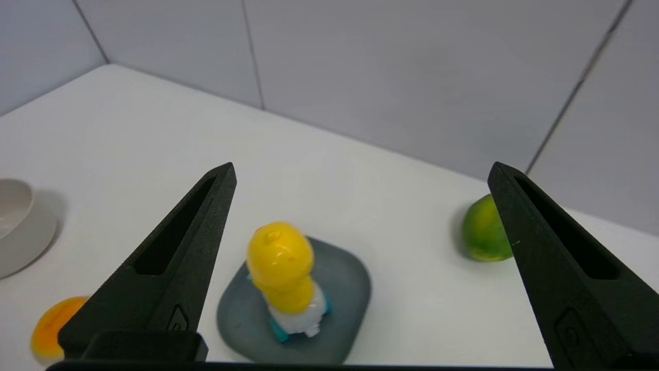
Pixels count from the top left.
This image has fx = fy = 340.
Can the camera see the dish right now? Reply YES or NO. YES
